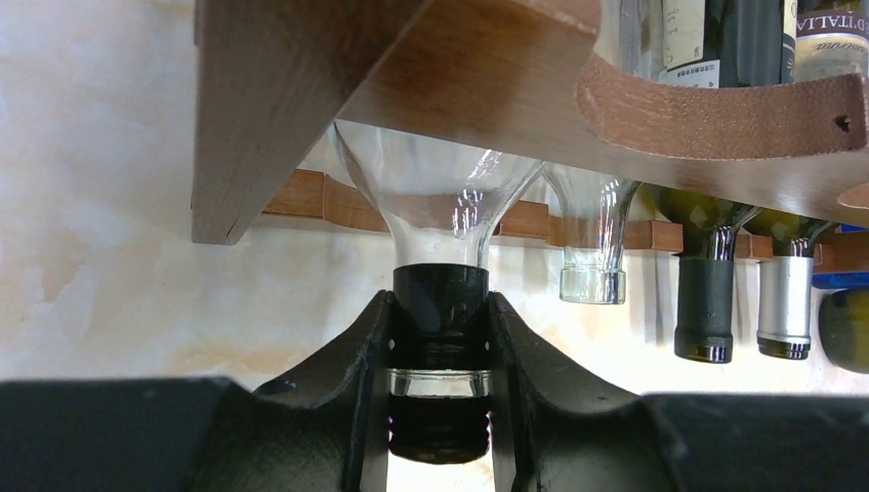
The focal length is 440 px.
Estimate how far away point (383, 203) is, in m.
0.124
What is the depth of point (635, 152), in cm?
8.4
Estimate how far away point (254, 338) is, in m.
0.166
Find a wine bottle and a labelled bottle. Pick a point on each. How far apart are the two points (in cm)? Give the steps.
Wine bottle: pixel (794, 231), depth ≈ 28.7 cm
Labelled bottle: pixel (729, 36), depth ≈ 22.6 cm
Gap in the image plane ≈ 12.9 cm
Depth gap = 28.7 − 22.6 = 6.1 cm
Straight-line distance = √(gap in the image plane² + depth gap²) = √(12.9² + 6.1²) = 14.3 cm
